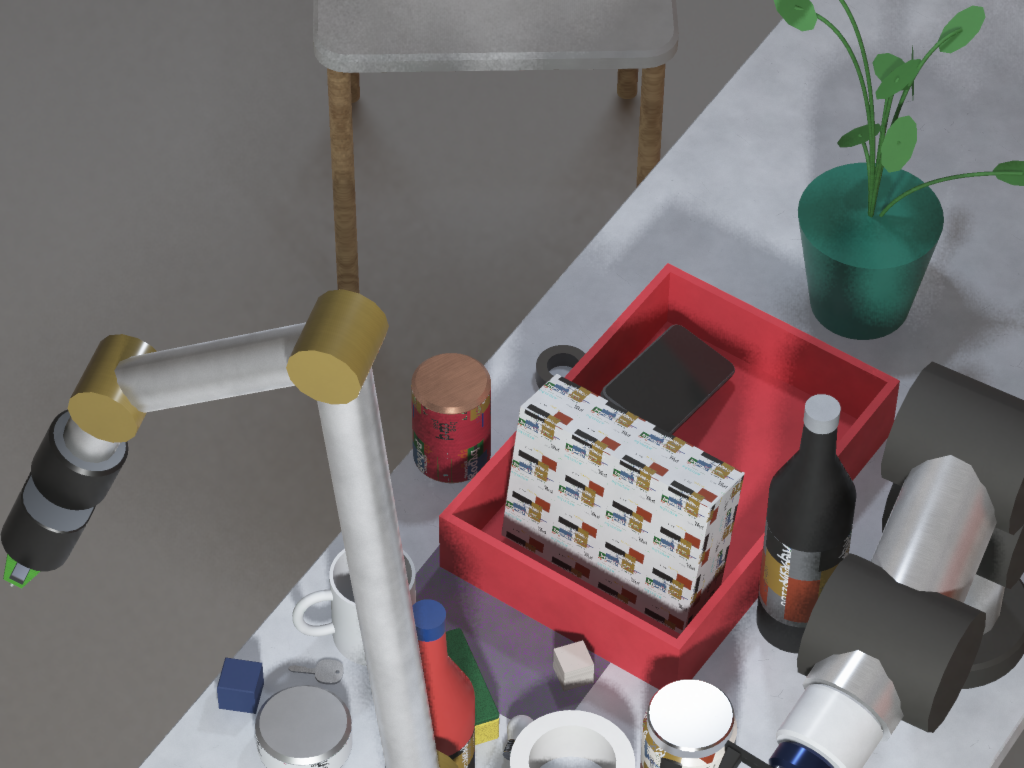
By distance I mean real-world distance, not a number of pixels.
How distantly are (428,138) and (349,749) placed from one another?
1.75m

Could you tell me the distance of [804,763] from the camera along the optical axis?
2748 millimetres

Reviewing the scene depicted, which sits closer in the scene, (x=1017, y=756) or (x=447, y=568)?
(x=447, y=568)

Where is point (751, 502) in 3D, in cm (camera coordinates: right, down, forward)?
(22.4, 11.1, 321.4)

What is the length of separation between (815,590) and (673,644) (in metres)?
0.14

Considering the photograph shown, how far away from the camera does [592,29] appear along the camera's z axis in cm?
412.3

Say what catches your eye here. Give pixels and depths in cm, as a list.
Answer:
- block (240, 685): 303.7 cm
- can (304, 729): 300.6 cm

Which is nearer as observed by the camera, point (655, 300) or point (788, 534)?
point (788, 534)

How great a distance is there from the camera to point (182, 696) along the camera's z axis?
404.7cm

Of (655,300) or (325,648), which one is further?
(655,300)

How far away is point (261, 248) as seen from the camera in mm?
4513

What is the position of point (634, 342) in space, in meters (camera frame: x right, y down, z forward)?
(0.118, -0.040, 3.310)

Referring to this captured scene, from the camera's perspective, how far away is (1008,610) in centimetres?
309.5

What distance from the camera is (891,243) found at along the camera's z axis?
3.26 m

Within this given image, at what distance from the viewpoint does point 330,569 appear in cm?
305.4

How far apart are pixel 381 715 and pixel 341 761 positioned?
0.33m

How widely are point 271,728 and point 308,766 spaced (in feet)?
0.16

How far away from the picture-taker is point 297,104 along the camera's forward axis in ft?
15.38
